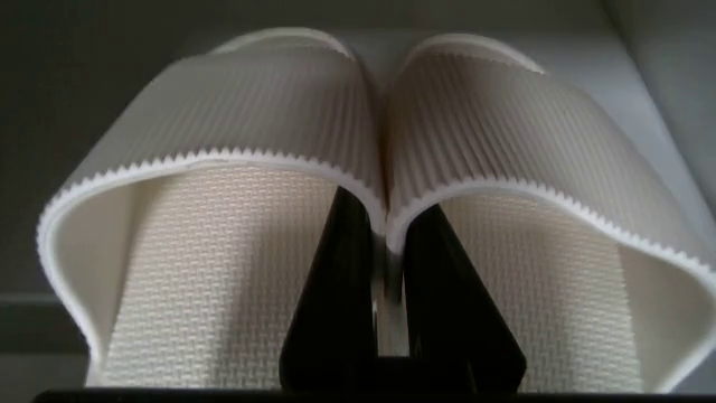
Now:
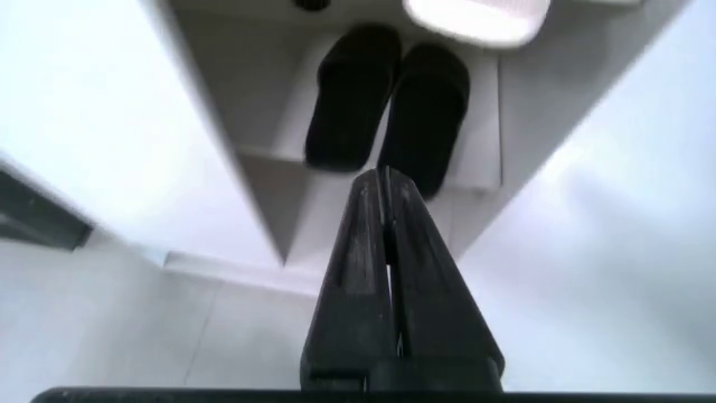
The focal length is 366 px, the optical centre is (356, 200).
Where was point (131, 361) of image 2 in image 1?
out of view
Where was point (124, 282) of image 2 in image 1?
out of view
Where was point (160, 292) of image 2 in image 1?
out of view
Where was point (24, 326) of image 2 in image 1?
out of view
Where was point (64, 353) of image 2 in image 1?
out of view
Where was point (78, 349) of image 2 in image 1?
out of view
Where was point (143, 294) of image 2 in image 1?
out of view
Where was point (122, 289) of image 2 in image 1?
out of view
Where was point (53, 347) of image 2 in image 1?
out of view
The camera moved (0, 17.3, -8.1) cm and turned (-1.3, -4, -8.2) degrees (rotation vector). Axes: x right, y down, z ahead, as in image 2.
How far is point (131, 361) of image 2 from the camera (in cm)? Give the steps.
In image 1: out of view, so can't triangulate
Depth ≈ 70.3 cm
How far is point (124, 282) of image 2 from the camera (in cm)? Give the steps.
In image 1: out of view, so can't triangulate
Depth ≈ 77.6 cm
